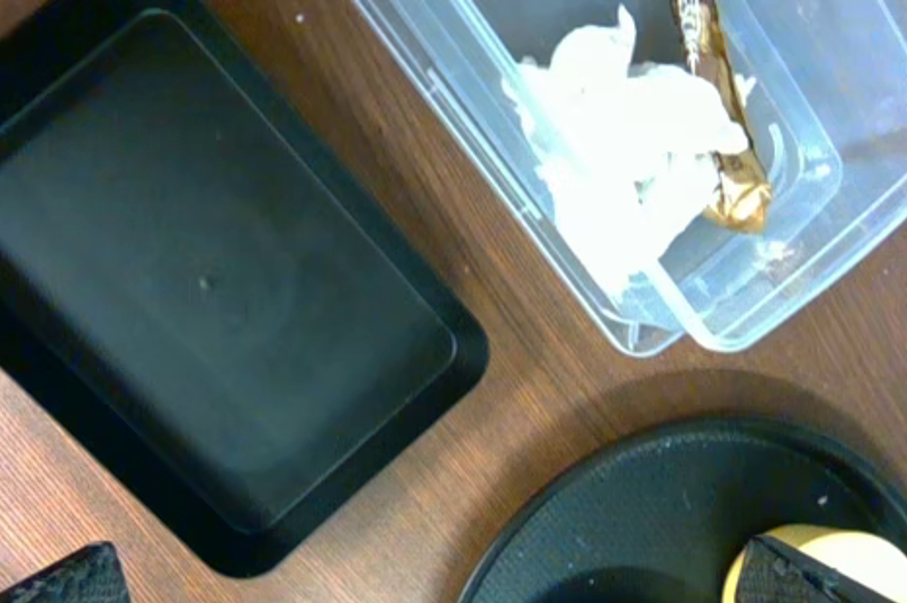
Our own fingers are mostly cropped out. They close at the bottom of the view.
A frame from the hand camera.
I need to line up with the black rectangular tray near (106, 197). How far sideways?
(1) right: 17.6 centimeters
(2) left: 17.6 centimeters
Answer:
(2)
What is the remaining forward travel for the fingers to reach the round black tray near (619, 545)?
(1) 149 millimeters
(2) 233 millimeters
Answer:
(2)
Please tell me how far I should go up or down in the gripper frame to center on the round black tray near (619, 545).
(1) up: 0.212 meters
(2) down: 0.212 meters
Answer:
(2)
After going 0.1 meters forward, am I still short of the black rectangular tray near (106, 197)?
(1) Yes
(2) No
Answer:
(1)
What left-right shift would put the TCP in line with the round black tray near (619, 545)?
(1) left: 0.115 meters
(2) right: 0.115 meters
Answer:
(2)
